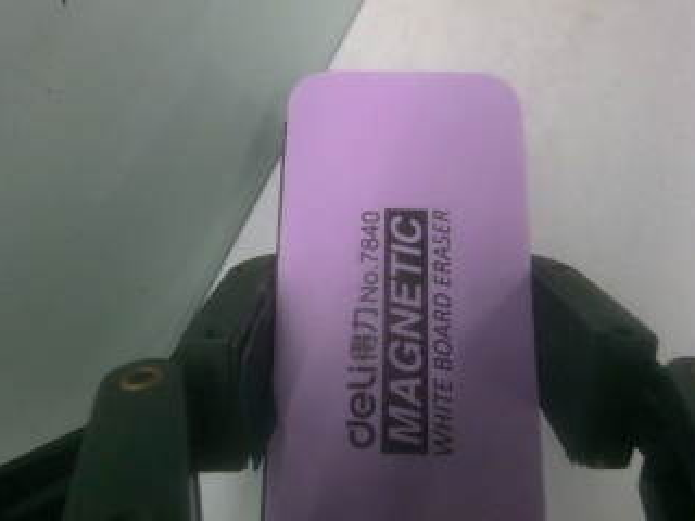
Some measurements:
Under 160 millimetres from the camera, the surface at (153, 222)? Yes or no?
Answer: Yes
How far away does the surface at (520, 374) sit from the point where this was shot? Roughly is fine. Write numbers in words.
Answer: Seventy-nine millimetres
the depth at the surface at (650, 166)? Roughly is fine. Write numbers in words.
Answer: One hundred twenty-nine millimetres
What's the length of the vector from the surface at (153, 222) to the surface at (650, 166)? Roughly is fine. Write numbers in words.
Answer: One hundred thirty millimetres
